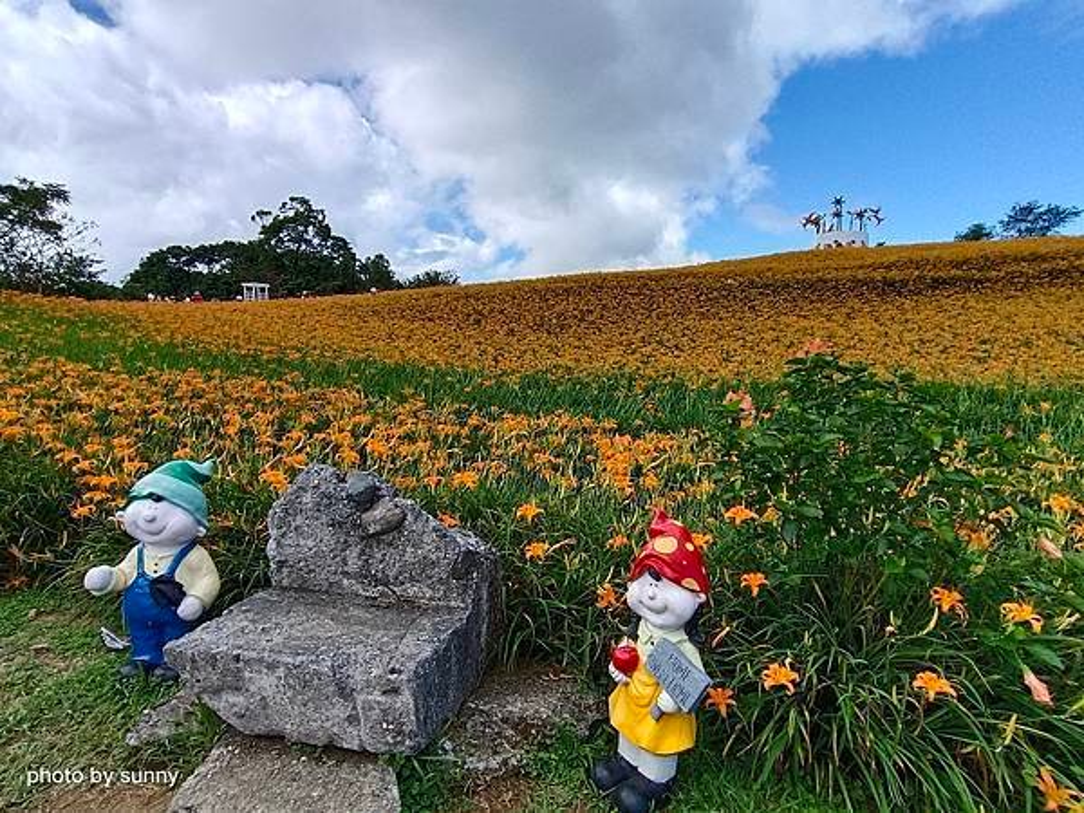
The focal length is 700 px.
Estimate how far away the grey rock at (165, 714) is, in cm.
252.1
